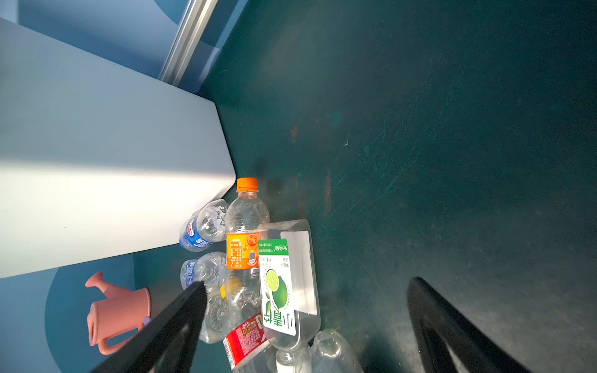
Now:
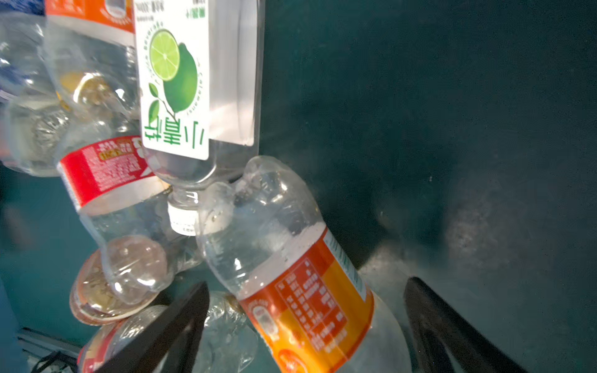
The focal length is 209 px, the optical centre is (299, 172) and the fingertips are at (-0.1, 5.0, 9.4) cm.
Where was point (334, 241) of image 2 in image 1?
out of view
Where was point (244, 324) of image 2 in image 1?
out of view
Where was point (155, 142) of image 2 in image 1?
[269, 323]
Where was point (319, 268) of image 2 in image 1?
out of view
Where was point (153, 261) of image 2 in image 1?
out of view
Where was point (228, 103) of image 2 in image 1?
[299, 291]
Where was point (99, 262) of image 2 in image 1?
out of view
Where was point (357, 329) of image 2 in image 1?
out of view
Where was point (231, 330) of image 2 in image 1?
out of view
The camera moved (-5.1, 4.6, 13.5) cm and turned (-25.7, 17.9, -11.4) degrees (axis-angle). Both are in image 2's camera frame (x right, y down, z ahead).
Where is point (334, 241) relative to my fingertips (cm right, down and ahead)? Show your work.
Match in image 1: out of view, so can't triangulate
Estimated depth ≈ 10.3 cm
Right of the camera ≈ 1.7 cm
Down from the camera ≈ 3.2 cm
Offset = (right, down, depth) − fingertips = (1.7, 3.2, 10.3) − (-0.1, 5.0, 9.4) = (1.8, -1.8, 0.9) cm
If I closed now, would that point be between the fingertips? no
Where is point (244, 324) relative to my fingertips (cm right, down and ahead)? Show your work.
Match in image 1: out of view, so can't triangulate
Estimated depth ≈ 16.0 cm
Right of the camera ≈ -4.2 cm
Down from the camera ≈ 11.0 cm
Offset = (right, down, depth) − fingertips = (-4.2, 11.0, 16.0) − (-0.1, 5.0, 9.4) = (-4.1, 6.0, 6.6) cm
If I closed now, would that point be between the fingertips? no
